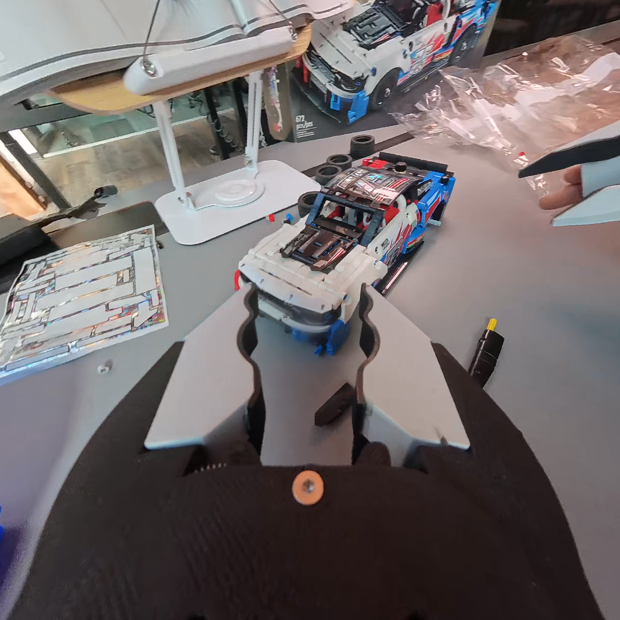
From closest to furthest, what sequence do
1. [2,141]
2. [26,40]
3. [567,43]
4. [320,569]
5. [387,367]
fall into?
[320,569] < [387,367] < [26,40] < [567,43] < [2,141]

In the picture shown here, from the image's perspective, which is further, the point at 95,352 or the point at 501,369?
the point at 95,352

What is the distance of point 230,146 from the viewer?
1.59 metres

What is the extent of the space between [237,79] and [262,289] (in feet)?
6.38

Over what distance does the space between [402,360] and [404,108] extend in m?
0.63

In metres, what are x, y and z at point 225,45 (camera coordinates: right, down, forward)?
(-0.080, -0.252, 0.247)

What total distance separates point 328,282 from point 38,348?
273 mm

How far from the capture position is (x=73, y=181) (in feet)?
7.23

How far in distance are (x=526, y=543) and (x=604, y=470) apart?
0.19m

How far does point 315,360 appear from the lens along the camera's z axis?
21.8 cm

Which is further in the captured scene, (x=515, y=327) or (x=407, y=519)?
(x=515, y=327)

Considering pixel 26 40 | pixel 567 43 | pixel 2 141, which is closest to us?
pixel 26 40

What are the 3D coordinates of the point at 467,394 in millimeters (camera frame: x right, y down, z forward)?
(45, 24, 74)

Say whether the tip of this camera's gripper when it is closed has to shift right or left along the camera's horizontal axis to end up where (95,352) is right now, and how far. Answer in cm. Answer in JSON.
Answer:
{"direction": "left", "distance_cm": 19.7}

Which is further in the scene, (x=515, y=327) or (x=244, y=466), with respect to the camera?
(x=515, y=327)

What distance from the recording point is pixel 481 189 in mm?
367

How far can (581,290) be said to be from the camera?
0.24m

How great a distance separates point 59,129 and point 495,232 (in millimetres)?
4485

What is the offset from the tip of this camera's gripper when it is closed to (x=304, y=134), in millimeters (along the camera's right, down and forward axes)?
(-11, -337, 368)

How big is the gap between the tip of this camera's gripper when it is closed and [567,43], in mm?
710

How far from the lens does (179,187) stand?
13.59 inches

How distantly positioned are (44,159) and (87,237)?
3566mm

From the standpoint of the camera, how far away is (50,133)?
9.732 feet

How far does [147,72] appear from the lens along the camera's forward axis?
0.21 metres

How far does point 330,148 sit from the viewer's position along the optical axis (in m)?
0.50

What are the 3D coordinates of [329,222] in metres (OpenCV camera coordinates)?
(0.019, -0.084, 0.252)

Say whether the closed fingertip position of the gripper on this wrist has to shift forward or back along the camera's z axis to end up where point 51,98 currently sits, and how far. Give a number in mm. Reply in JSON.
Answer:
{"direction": "forward", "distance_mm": 969}
